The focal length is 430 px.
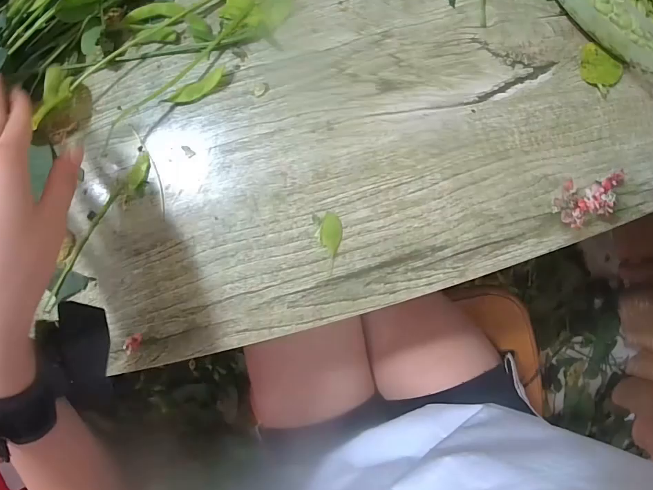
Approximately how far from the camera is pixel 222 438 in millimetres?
897

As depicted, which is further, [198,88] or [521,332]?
[521,332]

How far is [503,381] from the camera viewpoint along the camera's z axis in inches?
17.91

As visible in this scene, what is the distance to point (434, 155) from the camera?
279 mm

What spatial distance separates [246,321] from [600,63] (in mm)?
343

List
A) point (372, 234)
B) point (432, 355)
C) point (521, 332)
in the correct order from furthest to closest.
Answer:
point (521, 332) → point (432, 355) → point (372, 234)

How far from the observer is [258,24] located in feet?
0.943

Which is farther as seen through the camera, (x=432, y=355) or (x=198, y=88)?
(x=432, y=355)

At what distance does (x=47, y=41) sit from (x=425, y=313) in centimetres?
46.8

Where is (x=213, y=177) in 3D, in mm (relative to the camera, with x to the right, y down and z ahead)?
(-79, -47, 286)

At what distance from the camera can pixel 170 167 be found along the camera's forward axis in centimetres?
28.7

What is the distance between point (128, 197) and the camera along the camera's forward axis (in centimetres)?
28.7

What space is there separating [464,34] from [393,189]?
136 millimetres

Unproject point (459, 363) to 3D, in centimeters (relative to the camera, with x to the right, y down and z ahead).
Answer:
(14.8, 13.3, 44.5)

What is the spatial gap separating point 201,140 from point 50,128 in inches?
5.85

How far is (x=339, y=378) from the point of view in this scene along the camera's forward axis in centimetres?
43.5

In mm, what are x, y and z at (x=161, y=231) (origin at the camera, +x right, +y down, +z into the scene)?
(-117, -9, 286)

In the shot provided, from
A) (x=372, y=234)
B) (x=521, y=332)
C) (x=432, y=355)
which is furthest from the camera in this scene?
(x=521, y=332)

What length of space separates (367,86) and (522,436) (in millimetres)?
300

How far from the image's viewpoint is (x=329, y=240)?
279 millimetres

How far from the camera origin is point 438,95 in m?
0.279

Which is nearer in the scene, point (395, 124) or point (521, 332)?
point (395, 124)

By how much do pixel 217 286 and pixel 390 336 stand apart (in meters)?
0.232
